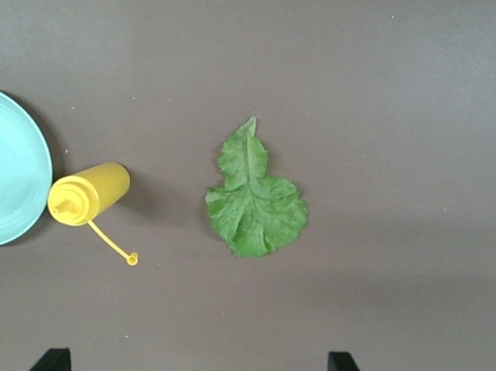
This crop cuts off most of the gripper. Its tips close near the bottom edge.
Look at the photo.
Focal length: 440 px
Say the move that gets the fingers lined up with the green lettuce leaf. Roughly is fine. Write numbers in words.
five centimetres to the right and zero centimetres up
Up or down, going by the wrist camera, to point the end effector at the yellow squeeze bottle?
up
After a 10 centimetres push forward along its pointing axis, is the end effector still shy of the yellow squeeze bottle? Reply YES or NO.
YES
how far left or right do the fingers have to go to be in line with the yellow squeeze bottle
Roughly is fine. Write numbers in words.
twelve centimetres to the left
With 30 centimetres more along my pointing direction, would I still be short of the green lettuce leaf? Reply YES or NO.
YES
